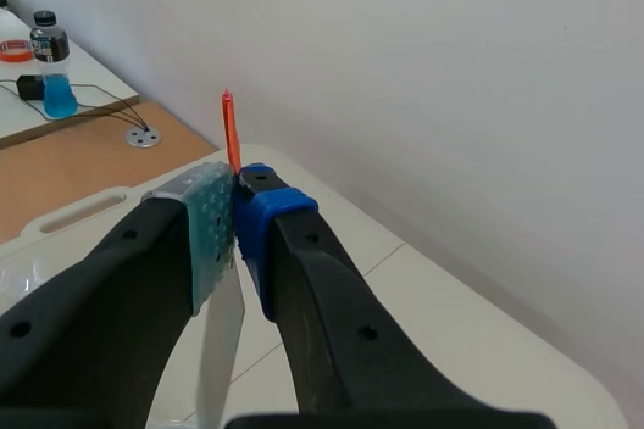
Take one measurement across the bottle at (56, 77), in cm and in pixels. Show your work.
Physical size ≈ 22.8 cm
Opposite edges: (43, 10), (64, 116)
Size in the image = √((64 - 43)² + (116 - 10)²) = 108 px
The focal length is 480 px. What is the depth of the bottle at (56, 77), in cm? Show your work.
Depth = focal length · physical size / size in the image = 480 · 22.8 / 108 = 101.3 cm
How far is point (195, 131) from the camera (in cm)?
108.1
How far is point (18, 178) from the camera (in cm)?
89.3
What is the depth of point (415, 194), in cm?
72.4
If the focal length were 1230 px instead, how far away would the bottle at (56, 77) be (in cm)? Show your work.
Depth = focal length · physical size / size in the image = 1230 · 22.8 / 108 = 259.7 cm
